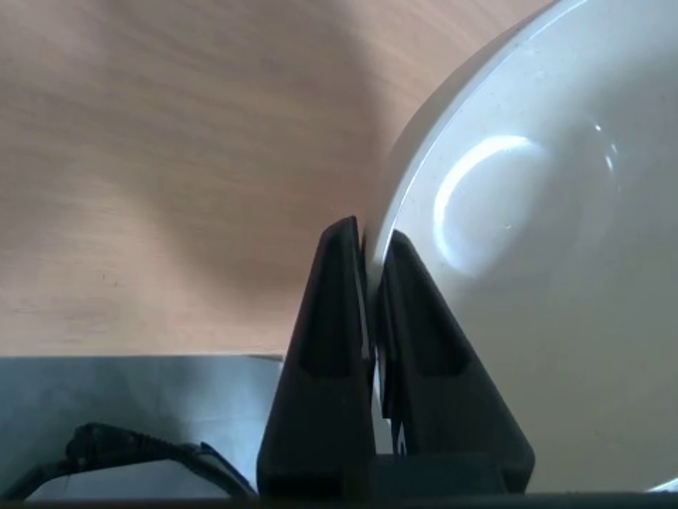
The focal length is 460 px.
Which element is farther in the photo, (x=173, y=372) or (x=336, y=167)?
(x=173, y=372)

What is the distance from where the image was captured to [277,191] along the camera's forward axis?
0.179 m

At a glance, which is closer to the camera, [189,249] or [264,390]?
[189,249]

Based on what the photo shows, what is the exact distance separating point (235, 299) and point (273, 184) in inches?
1.84

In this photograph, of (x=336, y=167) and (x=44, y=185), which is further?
(x=336, y=167)

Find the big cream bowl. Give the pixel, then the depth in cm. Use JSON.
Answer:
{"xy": [558, 269], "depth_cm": 17.9}

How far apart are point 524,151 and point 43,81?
0.504 feet

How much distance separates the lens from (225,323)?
161 millimetres

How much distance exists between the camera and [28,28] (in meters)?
0.129

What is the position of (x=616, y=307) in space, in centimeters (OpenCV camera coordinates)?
(10.5, 2.0, 17.6)

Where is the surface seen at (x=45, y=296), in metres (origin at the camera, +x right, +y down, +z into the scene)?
(-0.081, 0.012, 0.126)

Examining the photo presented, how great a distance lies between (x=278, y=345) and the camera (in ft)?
0.580

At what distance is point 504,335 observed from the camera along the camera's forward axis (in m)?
0.173

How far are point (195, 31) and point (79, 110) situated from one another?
5.2cm

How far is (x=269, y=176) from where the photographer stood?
17.8cm

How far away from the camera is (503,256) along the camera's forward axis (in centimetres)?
17.4

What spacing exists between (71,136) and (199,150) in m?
0.040

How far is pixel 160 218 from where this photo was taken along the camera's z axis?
0.483 ft
